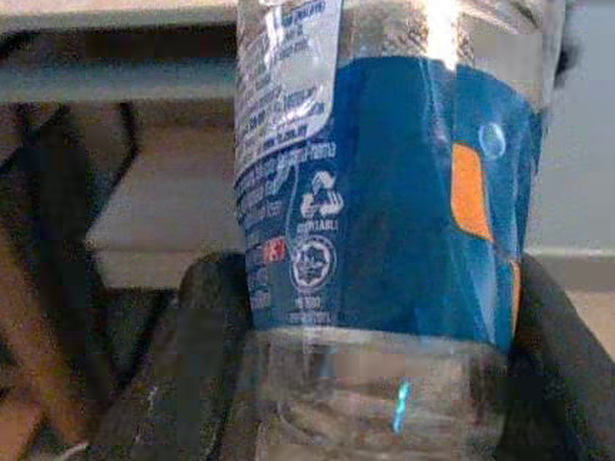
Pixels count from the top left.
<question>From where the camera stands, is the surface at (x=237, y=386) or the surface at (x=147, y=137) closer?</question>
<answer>surface at (x=237, y=386)</answer>
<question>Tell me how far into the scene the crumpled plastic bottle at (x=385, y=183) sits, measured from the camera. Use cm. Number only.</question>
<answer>6.6</answer>
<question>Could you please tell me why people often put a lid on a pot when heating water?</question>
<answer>A lid keeps the heat in, so the water boils sooner.</answer>
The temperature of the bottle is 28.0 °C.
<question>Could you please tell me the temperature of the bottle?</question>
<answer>28.0 °C.</answer>
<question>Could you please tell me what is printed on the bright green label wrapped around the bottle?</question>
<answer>The label is mainly blue, not green.</answer>
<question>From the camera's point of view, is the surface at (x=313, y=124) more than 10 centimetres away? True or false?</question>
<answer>false</answer>
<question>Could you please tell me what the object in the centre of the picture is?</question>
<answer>A plastic bottle.</answer>
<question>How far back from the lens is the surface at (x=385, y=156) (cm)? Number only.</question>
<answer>6.6</answer>
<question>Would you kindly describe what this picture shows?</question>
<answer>A clear plastic bottle with a blue label is seen up close between two dark gripper fingers, with blurry furniture-like shapes behind it.</answer>
